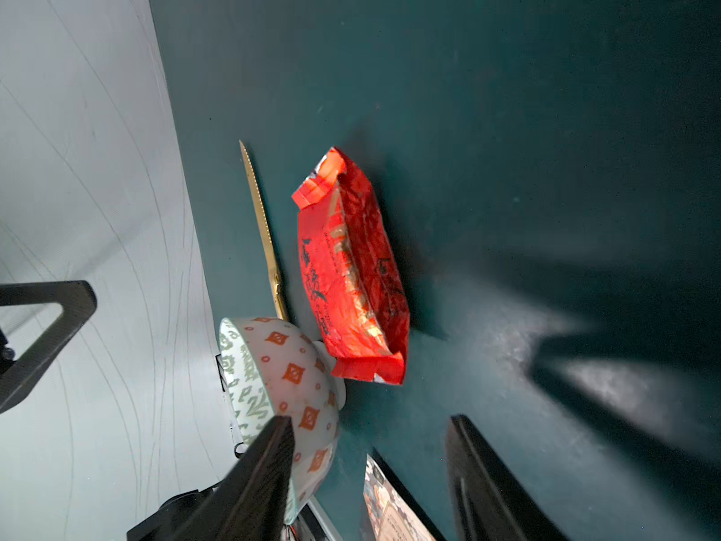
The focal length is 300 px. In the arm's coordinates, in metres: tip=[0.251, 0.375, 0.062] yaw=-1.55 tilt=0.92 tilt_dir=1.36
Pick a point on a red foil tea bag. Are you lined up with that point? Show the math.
Red foil tea bag: at (353, 286)
Spot straight below the gripper: (458, 374)
Error right in the picture ~ -0.033 m
Error up in the picture ~ 0.033 m
Picture right, in the arm's axes = (cos(yaw), sin(yaw)) = (cos(-1.55), sin(-1.55)) = (0.021, -1.000)
Picture up, in the arm's axes = (-sin(yaw), cos(yaw)) = (1.000, 0.021)
Move = error right * picture right + error up * picture up = -0.033 * (0.021, -1.000) + 0.033 * (1.000, 0.021) = (0.032, 0.034) m
New position = tip + move = (0.251, 0.375) + (0.032, 0.034) = (0.283, 0.409) m
Distance to move = sqrt(0.032**2 + 0.034**2) = 0.047 m
Lined up (within 0.02 m)? 0.047 >= 0.02, so no
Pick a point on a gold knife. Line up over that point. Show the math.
Gold knife: at (248, 164)
Spot straight below the gripper: (458, 374)
Error right in the picture ~ -0.209 m
Error up in the picture ~ 0.078 m
Picture right, in the arm's axes = (cos(yaw), sin(yaw)) = (cos(-1.55), sin(-1.55)) = (0.021, -1.000)
Picture up, in the arm's axes = (-sin(yaw), cos(yaw)) = (1.000, 0.021)
Move = error right * picture right + error up * picture up = -0.209 * (0.021, -1.000) + 0.078 * (1.000, 0.021) = (0.074, 0.211) m
New position = tip + move = (0.251, 0.375) + (0.074, 0.211) = (0.325, 0.586) m
Distance to move = sqrt(0.074**2 + 0.211**2) = 0.224 m
Lined up before the move (within 0.02 m)? 0.224 >= 0.02, so no
